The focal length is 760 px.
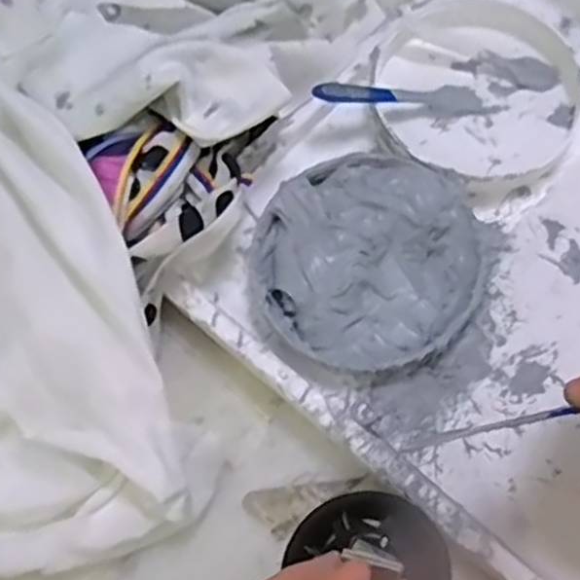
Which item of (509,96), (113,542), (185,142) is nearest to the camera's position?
(113,542)

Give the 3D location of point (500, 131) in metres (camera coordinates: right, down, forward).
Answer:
(0.101, -0.075, 0.363)

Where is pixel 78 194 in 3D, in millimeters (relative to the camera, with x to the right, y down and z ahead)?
(-81, -36, 323)

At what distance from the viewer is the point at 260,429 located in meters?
0.335

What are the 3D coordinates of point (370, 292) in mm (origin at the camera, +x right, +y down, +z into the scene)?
(36, 2, 336)

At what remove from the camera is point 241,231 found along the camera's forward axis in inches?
14.11

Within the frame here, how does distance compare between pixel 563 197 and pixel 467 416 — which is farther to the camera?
pixel 563 197

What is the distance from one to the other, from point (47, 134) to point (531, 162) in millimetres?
210

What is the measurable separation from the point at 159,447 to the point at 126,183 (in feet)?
0.353

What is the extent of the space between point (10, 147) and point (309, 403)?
0.520ft

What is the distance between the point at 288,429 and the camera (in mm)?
334

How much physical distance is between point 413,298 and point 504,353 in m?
0.047

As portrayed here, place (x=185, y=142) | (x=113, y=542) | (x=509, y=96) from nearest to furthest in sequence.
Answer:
(x=113, y=542) → (x=185, y=142) → (x=509, y=96)

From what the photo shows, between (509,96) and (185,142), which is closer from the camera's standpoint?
(185,142)

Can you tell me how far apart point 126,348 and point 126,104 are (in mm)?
97

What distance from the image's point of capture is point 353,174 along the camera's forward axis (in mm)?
349

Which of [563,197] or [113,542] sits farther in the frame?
[563,197]

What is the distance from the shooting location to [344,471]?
0.323 metres

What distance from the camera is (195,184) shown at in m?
0.344

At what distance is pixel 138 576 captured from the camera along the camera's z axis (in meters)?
0.315

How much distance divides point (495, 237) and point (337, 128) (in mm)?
93

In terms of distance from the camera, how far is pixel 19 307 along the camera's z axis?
31.6 cm

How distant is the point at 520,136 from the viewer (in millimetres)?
360
